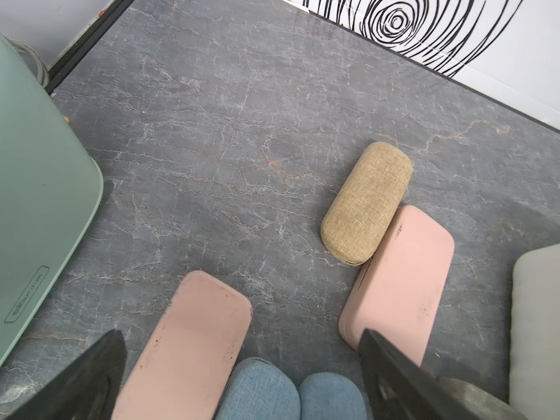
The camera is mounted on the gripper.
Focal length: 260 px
Q1. How far back from the lens is the pink case seen at (394,298)? (Unit: m)
A1. 0.247 m

Q2. Estimate how far the pink case seen at (394,298) sits to the left or right of the gripper tips. (Unit: m)
A2. Right by 0.146 m

Q3. Under 0.68 m from my fingertips to the white bin seen at (544,270)? True or false?
A3. True

